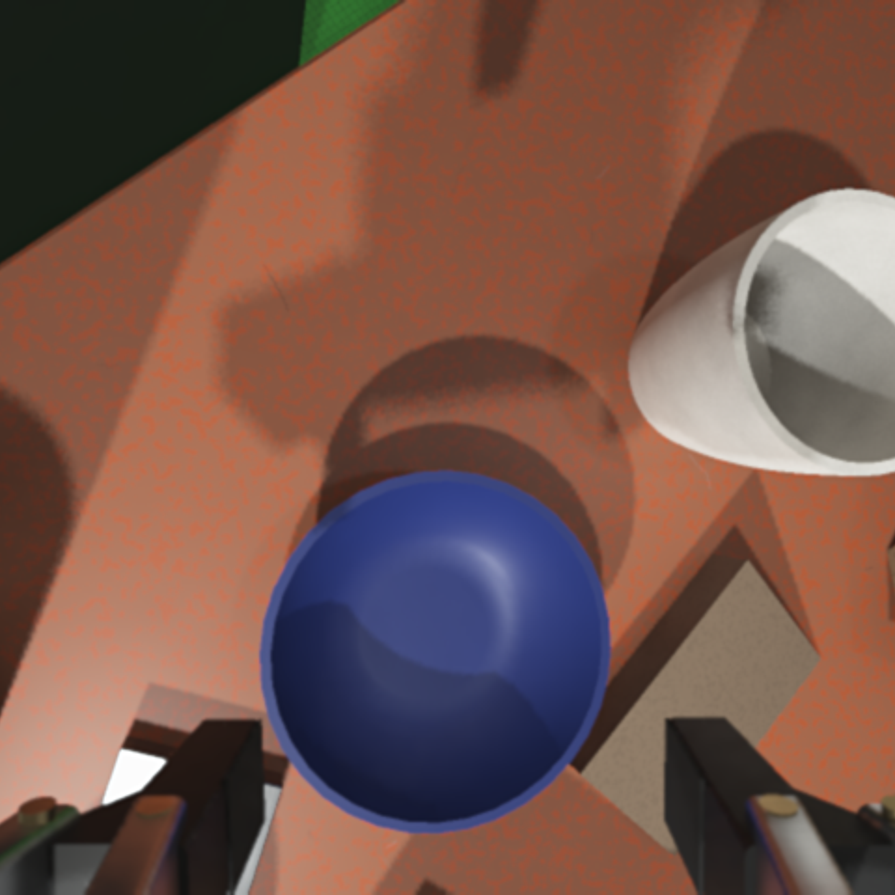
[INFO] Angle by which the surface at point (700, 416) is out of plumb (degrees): 4°
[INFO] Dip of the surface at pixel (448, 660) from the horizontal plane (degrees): 0°
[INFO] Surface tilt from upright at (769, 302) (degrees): 12°
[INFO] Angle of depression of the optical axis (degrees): 77°
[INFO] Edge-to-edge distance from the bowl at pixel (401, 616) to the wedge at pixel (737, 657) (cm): 1.2 cm
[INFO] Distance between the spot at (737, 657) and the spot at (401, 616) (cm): 11.3 cm
